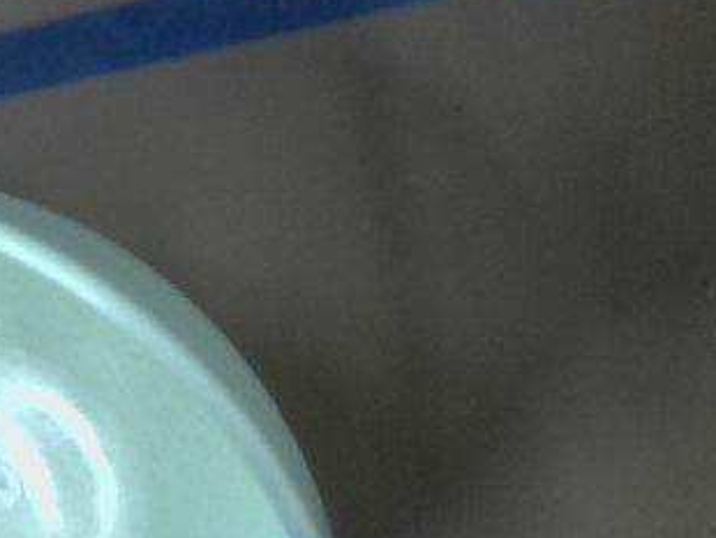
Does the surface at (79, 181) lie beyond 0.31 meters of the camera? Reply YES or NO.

NO

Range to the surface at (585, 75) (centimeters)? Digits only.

16.0

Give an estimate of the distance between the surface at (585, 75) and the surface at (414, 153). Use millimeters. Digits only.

27

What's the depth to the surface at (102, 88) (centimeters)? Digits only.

16.3

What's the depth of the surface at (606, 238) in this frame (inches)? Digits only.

6.6

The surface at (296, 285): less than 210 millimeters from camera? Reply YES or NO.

YES

